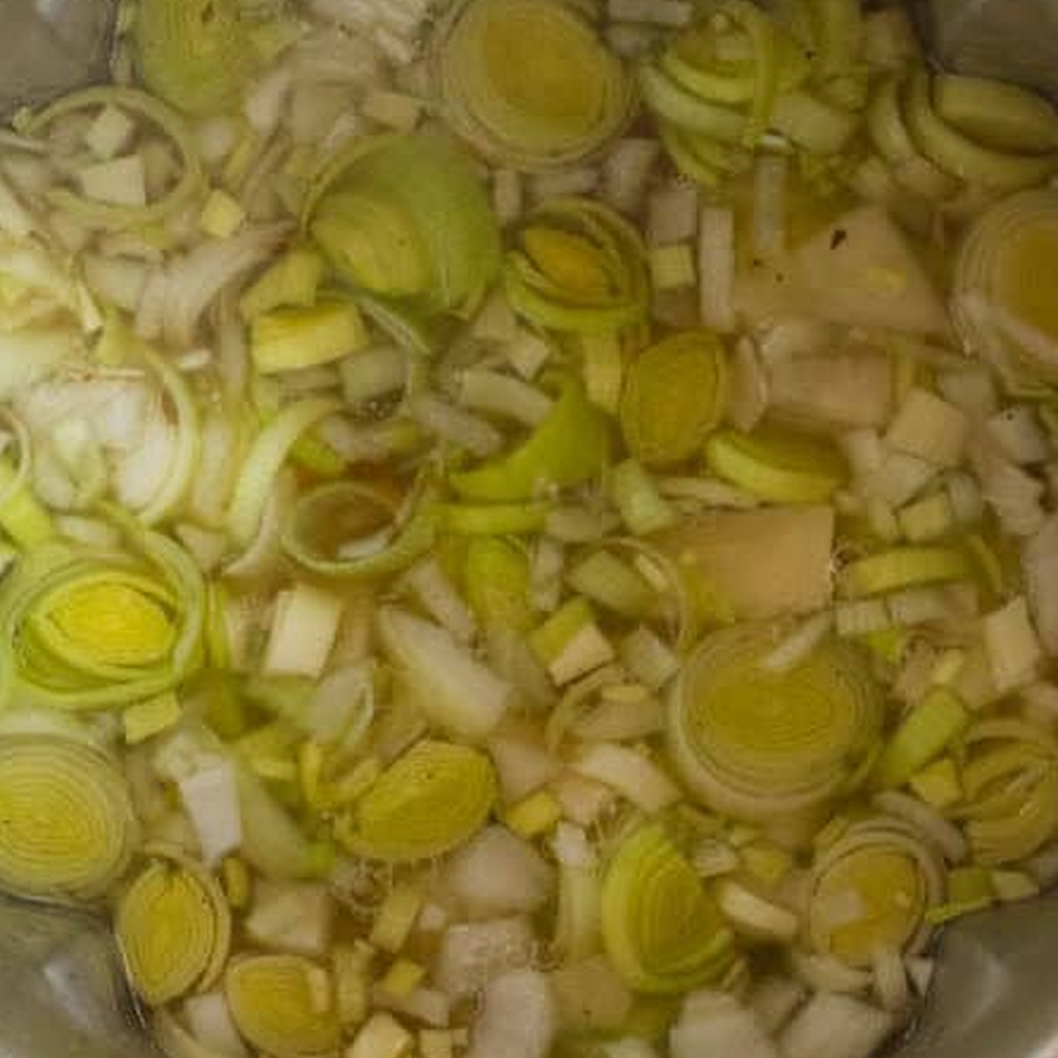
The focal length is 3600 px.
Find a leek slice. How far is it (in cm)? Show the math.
Pixel: (771, 721)
Edge pixels: (666, 726), (880, 716)
Span in pixels = √((880 - 666)² + (726 - 716)²) = 214 px
True span ≈ 2.3 cm
Depth = focal length × true span / span in pixels = 3600 × 2.3 / 214 = 38.7 cm
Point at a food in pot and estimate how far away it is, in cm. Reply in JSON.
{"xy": [521, 498], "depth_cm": 39.0}
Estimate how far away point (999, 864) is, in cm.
38.5
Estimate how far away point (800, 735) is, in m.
0.387
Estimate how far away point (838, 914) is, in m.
0.386
